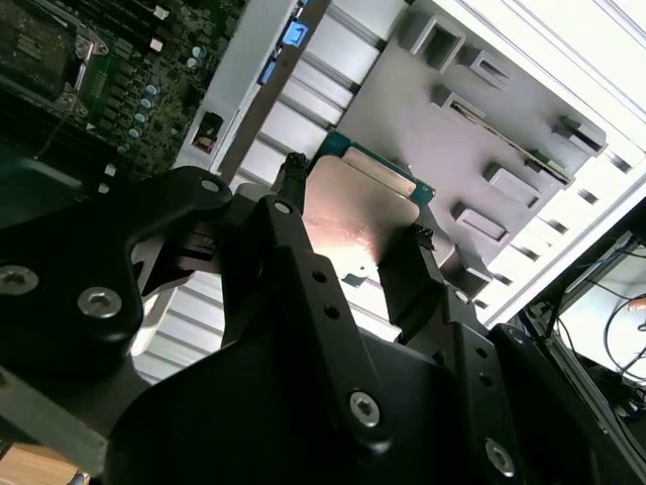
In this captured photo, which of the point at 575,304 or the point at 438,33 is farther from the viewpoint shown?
the point at 575,304

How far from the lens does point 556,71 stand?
0.34 metres

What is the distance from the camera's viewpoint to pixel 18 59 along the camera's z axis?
308mm

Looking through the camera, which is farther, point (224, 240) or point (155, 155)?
point (155, 155)

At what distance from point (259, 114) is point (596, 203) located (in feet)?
1.13

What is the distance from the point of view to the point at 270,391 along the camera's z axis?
6.7cm

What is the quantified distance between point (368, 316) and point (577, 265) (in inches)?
42.16

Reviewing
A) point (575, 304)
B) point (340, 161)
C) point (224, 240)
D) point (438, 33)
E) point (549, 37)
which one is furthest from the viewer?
point (575, 304)

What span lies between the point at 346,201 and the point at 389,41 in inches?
9.32

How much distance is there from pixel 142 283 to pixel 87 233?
0.068 feet

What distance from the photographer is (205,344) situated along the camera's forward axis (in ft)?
1.62

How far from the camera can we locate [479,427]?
7.1cm

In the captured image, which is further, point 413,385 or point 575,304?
point 575,304

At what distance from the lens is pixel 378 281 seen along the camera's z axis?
0.45m

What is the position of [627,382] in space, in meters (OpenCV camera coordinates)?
(1.272, 0.589, 1.645)

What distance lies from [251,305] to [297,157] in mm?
70

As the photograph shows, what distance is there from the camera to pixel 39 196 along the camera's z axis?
12.77 inches

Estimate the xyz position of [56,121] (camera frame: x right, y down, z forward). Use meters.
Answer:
(-0.222, -0.100, 0.332)

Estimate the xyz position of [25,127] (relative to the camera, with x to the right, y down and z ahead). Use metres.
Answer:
(-0.249, -0.095, 0.334)

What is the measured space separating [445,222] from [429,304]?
29.7 cm

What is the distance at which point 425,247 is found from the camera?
14.1 cm

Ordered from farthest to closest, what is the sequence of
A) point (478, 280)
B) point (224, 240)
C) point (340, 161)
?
point (478, 280), point (340, 161), point (224, 240)

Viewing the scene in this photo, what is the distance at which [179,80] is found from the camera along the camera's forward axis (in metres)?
0.32
